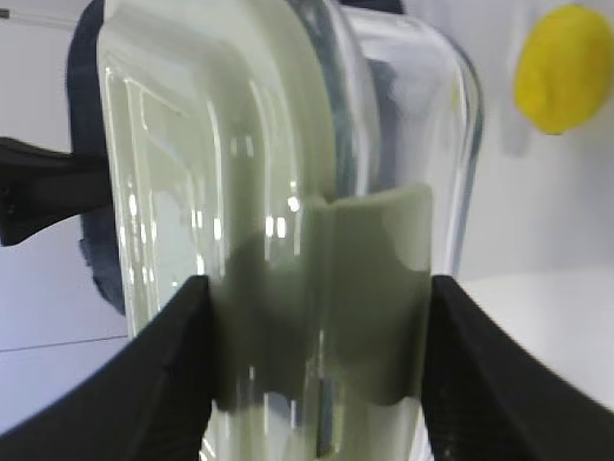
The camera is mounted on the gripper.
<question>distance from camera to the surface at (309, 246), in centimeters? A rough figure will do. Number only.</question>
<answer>9</answer>
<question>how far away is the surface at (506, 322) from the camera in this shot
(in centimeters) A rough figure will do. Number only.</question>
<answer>38</answer>
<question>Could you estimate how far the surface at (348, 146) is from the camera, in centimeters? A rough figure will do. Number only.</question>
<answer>9</answer>
